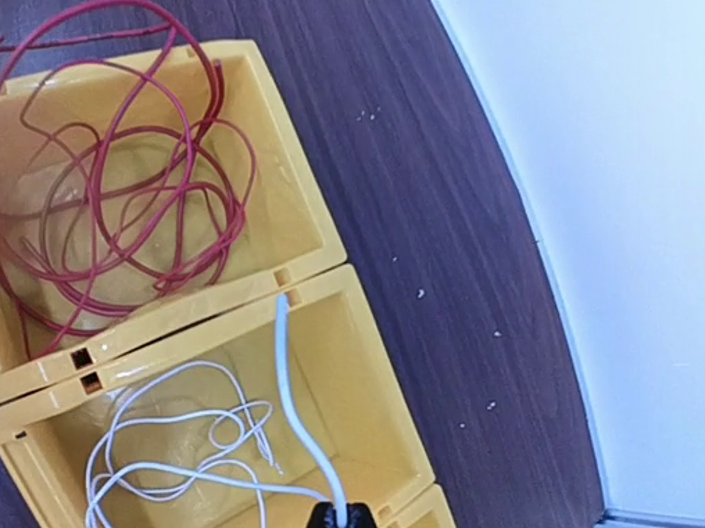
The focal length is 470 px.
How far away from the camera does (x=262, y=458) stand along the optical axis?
9.78 inches

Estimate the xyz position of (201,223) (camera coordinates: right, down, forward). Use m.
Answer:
(-0.086, -0.023, 0.259)

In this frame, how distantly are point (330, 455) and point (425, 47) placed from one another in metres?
0.351

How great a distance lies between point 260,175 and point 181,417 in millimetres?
134

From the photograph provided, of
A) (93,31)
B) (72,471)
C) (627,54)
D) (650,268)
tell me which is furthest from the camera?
(650,268)

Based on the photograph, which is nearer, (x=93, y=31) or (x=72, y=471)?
(x=72, y=471)

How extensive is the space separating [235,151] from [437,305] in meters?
0.187

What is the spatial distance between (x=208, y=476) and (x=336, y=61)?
0.299 meters

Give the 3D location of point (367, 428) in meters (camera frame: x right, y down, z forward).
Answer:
(0.008, 0.085, 0.232)

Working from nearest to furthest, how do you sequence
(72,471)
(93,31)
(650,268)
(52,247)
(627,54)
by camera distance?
(72,471), (52,247), (93,31), (627,54), (650,268)

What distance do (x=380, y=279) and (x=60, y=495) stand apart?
0.771ft

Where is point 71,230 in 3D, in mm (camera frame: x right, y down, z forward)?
(-148, -18, 218)

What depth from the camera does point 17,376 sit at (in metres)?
0.141

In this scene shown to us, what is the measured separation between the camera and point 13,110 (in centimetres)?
15.2

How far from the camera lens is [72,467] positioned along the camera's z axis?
0.191m

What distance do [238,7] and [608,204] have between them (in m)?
0.355

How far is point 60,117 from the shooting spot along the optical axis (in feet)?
0.571

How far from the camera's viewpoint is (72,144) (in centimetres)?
19.7

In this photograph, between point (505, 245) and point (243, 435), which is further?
point (505, 245)

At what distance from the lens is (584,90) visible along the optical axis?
14.59 inches

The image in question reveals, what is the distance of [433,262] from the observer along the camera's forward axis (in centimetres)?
35.0

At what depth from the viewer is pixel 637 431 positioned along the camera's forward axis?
417mm

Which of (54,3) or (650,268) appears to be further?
(650,268)
